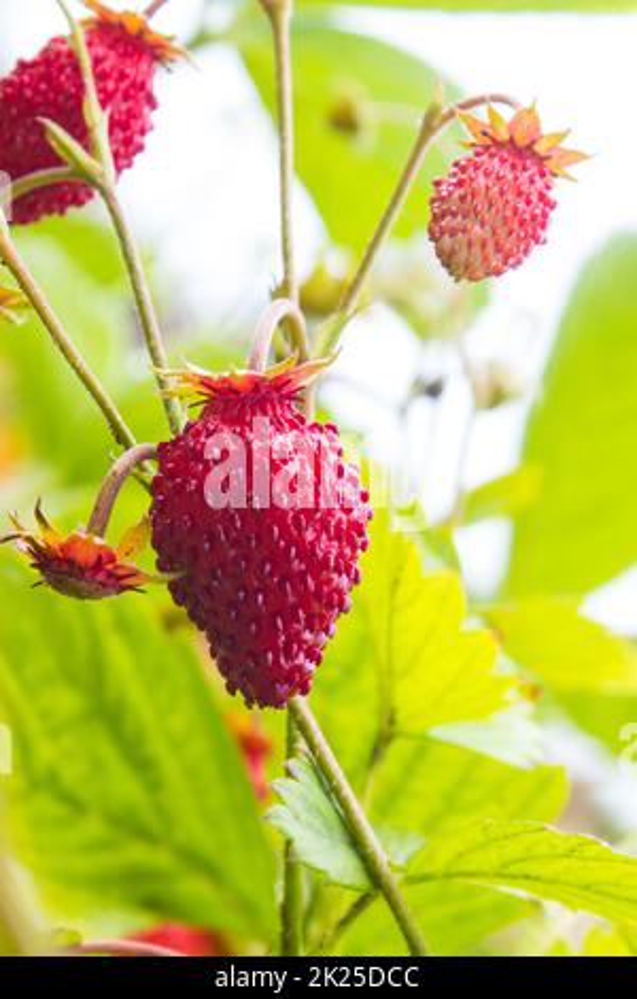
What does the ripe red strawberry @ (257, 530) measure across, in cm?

Something like 1.1 cm.

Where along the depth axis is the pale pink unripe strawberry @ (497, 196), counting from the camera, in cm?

About 14.7 cm.

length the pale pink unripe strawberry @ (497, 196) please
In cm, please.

It comes to about 1.0 cm.

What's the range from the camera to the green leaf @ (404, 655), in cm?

It's roughly 17.4 cm from the lens.

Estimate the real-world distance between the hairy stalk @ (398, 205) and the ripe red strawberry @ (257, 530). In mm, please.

It's about 22 mm.

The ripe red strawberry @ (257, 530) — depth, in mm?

Its depth is about 142 mm.

